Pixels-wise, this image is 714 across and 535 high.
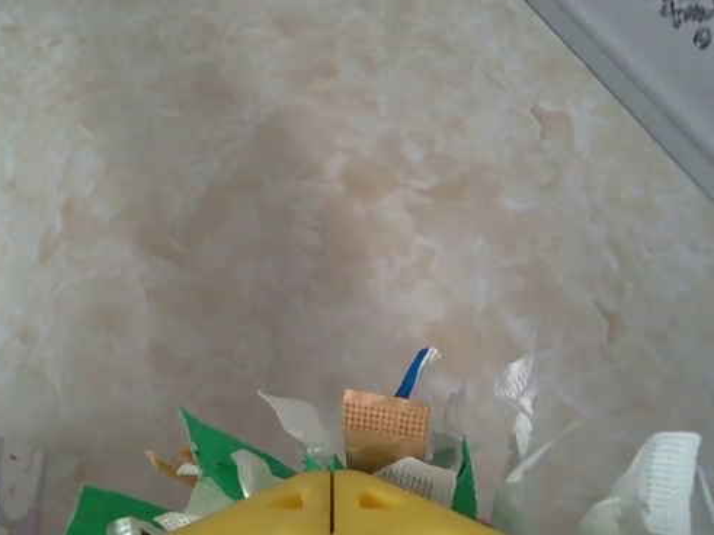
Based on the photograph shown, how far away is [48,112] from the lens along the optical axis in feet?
1.407

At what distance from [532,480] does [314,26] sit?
37.7 cm

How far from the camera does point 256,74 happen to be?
447 millimetres

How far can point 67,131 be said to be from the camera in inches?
16.53

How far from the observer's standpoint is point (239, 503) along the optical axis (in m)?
0.078

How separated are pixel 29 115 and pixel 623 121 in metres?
0.443

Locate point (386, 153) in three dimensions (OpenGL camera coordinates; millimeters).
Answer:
(20, 80, -409)

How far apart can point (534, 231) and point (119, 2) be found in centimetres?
39.9

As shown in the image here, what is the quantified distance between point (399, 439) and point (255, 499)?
28 mm

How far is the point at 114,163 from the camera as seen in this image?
405 millimetres

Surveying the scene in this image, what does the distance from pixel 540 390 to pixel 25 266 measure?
0.331 meters

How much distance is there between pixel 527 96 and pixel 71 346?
36.0 centimetres

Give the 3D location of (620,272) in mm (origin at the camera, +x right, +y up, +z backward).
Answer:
(164, -3, -364)

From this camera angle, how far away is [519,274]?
1.190 ft

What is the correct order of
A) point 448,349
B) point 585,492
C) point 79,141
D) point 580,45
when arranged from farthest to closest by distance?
point 580,45, point 79,141, point 448,349, point 585,492

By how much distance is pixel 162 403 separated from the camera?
0.321 metres

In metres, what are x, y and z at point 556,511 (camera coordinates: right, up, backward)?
(0.103, -0.126, -0.296)

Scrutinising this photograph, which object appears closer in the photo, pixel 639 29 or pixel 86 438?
pixel 86 438

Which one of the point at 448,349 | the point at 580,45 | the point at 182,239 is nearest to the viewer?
the point at 448,349

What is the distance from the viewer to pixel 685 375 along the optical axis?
0.331 meters

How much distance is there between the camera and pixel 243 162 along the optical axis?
40.6 cm

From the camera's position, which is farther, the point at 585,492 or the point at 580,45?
the point at 580,45

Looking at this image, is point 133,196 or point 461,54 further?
point 461,54
